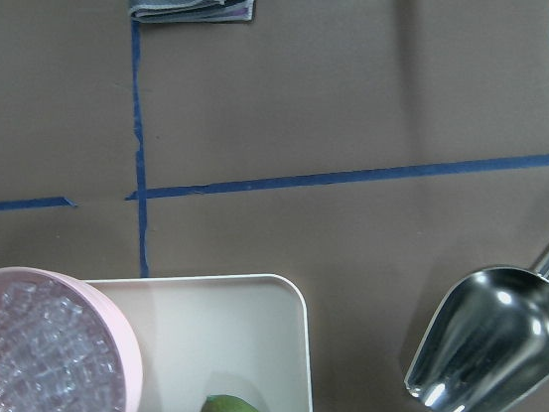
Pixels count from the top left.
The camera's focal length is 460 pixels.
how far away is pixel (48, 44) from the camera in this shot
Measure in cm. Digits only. 50.5
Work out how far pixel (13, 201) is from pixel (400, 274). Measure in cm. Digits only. 41.9
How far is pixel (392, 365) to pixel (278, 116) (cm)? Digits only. 25.7
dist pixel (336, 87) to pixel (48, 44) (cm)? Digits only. 32.4
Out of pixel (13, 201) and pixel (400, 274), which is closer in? pixel (400, 274)
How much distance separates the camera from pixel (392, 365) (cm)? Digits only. 41.9
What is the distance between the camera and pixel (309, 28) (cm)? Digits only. 45.3
